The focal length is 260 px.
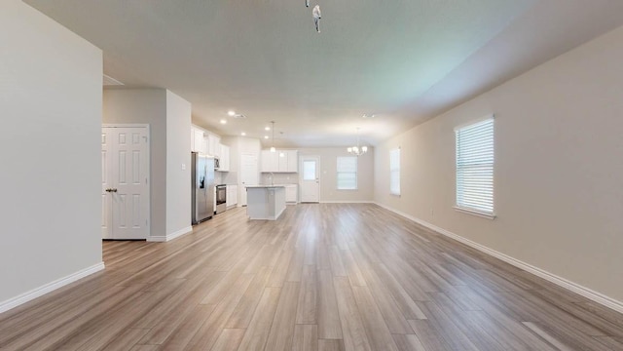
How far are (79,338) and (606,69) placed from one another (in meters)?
4.77

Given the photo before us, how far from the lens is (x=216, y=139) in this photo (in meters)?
8.07

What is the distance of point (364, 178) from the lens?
11.5 metres

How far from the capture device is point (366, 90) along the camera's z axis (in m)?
4.45

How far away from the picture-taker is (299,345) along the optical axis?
1733 mm

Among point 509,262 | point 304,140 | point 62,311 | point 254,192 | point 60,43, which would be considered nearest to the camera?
point 62,311

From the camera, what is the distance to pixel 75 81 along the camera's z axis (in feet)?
9.57

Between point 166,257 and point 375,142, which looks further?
point 375,142

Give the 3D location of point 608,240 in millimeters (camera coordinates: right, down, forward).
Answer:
(2633, 573, 2305)

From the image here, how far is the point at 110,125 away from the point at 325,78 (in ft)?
12.5

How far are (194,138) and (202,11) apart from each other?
14.2 feet

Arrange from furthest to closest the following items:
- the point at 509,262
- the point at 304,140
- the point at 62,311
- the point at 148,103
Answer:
1. the point at 304,140
2. the point at 148,103
3. the point at 509,262
4. the point at 62,311

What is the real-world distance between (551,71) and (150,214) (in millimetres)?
6001

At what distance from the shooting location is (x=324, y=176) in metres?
11.6

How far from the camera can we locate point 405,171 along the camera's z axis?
24.5ft

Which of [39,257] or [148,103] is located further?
[148,103]

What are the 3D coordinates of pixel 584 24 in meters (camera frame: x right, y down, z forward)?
(2.33, -1.28, 2.22)

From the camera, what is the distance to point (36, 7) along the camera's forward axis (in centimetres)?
244

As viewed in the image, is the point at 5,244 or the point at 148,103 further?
the point at 148,103

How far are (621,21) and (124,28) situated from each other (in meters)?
4.53

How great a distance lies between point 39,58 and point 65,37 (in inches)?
16.1

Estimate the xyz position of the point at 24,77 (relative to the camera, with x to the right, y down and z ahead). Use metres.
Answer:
(-2.67, -0.91, 2.43)

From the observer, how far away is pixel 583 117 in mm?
2520
